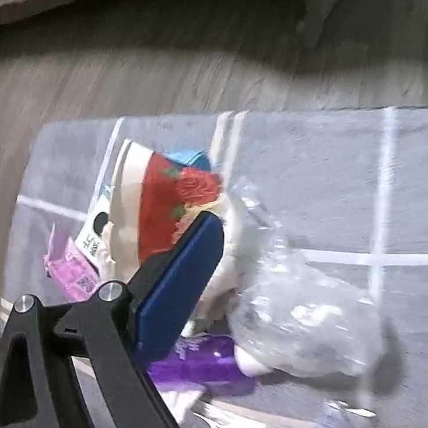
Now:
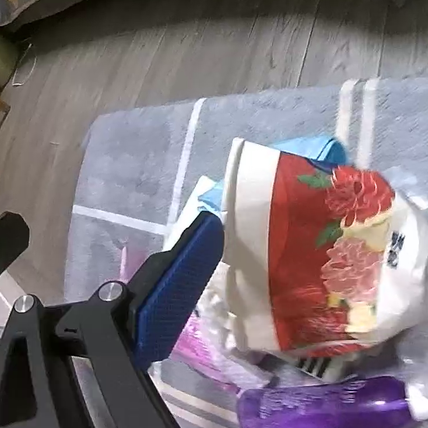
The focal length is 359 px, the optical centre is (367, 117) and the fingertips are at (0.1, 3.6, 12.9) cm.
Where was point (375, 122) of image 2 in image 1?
[238, 144]
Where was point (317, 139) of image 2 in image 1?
[192, 152]
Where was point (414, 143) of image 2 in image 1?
[263, 162]
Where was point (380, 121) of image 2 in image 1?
[241, 144]
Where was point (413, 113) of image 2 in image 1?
[265, 139]
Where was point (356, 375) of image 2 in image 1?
[205, 336]
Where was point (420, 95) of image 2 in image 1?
[273, 125]
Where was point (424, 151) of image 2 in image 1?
[269, 168]
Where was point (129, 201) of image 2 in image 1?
[61, 194]
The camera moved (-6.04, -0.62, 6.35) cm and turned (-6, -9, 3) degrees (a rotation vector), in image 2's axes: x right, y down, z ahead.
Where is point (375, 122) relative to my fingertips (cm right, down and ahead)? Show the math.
Same point in image 1: (238, 144)
Lens distortion: too large to triangulate
Depth: about 21.1 cm
Right of the camera = (x - centre x) * depth / focal length = (375 - 367) * 21.1 / 359 = 0.5 cm
Down from the camera = (y - centre y) * depth / focal length = (122 - 117) * 21.1 / 359 = 0.3 cm
From the fingertips = (right, down, depth) - fingertips = (0.5, 0.3, 21.1) - (0.1, 3.6, 12.9) = (0.4, -3.3, 8.2) cm
If I closed now, would that point be between the fingertips? no
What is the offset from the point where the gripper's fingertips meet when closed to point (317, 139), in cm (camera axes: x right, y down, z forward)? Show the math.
Same point in image 1: (192, 152)
Lens distortion: too large to triangulate
Depth: about 18.6 cm
Right of the camera = (x - centre x) * depth / focal length = (317 - 367) * 18.6 / 359 = -2.6 cm
Down from the camera = (y - centre y) * depth / focal length = (139 - 117) * 18.6 / 359 = 1.1 cm
From the fingertips = (right, down, depth) - fingertips = (-2.6, 1.1, 18.6) - (0.1, 3.6, 12.9) = (-2.7, -2.5, 5.7) cm
If I closed now, would that point be between the fingertips? no
